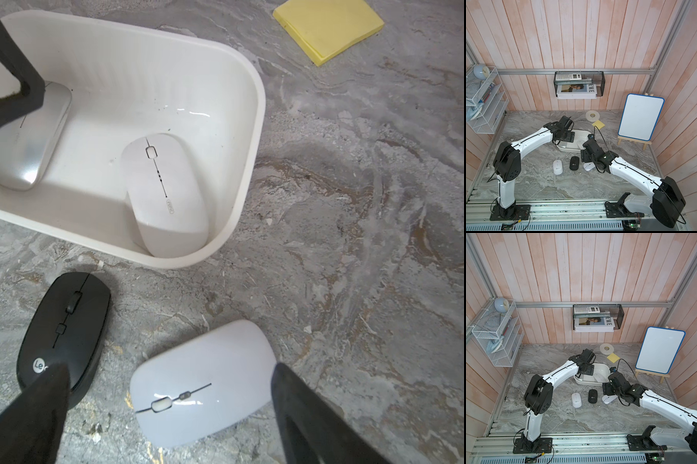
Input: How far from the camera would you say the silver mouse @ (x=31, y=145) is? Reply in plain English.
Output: Roughly 20.5 centimetres from the viewpoint.
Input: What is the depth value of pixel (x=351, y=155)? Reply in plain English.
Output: Pixel (x=351, y=155) sits about 27.3 centimetres away.
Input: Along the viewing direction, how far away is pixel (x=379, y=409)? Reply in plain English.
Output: 22.6 centimetres or so.
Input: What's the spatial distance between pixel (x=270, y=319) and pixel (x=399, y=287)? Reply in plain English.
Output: Roughly 10.8 centimetres.
